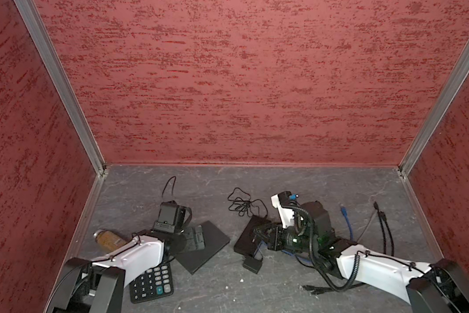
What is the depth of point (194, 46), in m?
0.906
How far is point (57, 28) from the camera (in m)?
0.882
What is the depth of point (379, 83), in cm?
100.6
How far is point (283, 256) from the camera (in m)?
0.993
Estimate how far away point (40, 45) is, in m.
0.887
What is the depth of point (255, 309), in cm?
88.9
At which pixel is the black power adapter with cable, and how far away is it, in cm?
(240, 200), 113.1 cm
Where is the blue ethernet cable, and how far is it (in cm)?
(342, 207), 111.4 cm
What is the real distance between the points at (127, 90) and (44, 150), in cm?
30.7
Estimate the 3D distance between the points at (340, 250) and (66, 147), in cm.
90.9
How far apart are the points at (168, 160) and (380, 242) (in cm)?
82.1
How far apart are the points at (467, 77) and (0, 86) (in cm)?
126.7
